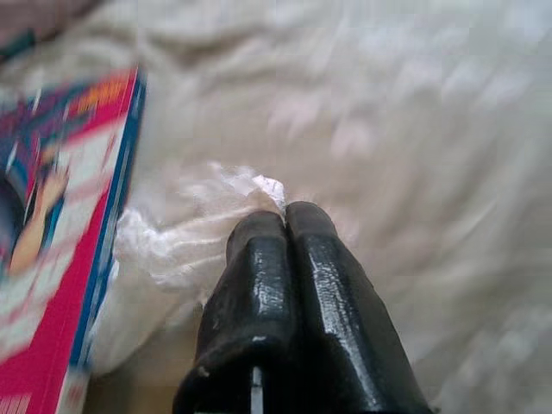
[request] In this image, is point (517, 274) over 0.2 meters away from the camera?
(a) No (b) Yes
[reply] a
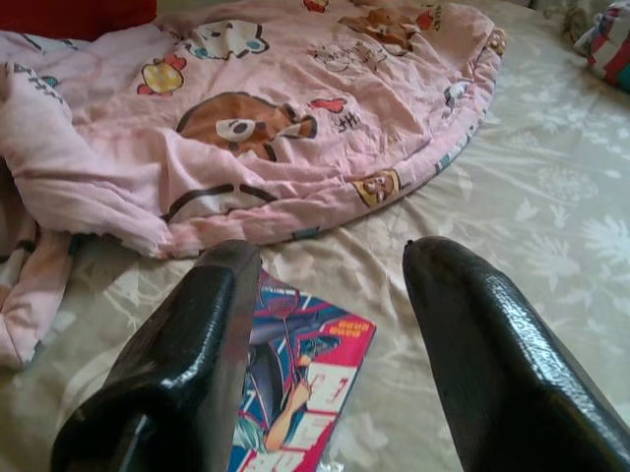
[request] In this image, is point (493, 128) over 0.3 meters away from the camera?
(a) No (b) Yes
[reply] b
